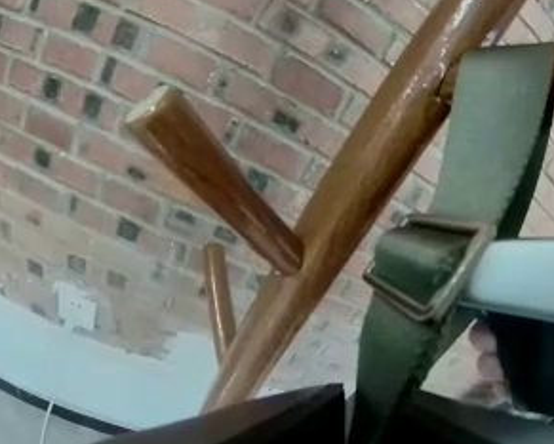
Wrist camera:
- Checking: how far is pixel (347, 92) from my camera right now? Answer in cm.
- Approximately 41.5cm.
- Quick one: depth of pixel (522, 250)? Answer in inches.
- Approximately 2.8in.
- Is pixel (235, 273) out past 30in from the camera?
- No.
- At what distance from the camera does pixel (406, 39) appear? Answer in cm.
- Approximately 37.4cm.
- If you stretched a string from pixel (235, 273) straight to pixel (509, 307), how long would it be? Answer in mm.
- Approximately 507mm.
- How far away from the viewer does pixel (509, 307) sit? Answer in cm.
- Approximately 7.4cm.
